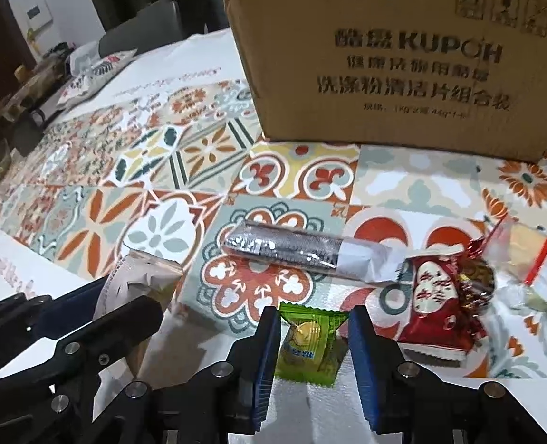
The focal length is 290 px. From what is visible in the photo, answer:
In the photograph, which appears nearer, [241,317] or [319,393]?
[319,393]

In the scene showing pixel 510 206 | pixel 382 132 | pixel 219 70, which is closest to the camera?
pixel 510 206

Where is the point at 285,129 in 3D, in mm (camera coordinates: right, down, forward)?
(8, -73, 226)

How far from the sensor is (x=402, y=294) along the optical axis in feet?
0.467

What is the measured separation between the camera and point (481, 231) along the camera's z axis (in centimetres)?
14.9

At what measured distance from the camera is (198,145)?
275 millimetres

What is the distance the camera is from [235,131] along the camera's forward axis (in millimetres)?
270

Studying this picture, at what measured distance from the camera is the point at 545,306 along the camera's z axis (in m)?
0.102

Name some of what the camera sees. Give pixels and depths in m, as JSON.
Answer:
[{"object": "small green snack packet", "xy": [310, 343], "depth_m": 0.125}, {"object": "long silver-black packet", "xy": [305, 253], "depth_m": 0.155}, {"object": "brown cardboard box", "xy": [405, 65], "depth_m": 0.148}, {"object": "red strip", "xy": [539, 263], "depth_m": 0.110}, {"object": "red packet", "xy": [436, 303], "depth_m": 0.116}]

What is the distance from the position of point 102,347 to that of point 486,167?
0.841 feet

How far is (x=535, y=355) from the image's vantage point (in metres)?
0.096

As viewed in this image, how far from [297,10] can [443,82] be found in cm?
10.0

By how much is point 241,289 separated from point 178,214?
0.291 feet

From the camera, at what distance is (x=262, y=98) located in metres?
0.204

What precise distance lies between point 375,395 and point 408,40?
175mm

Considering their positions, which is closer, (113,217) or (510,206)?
(510,206)

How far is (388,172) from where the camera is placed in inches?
7.65

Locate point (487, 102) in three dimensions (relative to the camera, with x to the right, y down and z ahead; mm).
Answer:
(137, -82, 143)
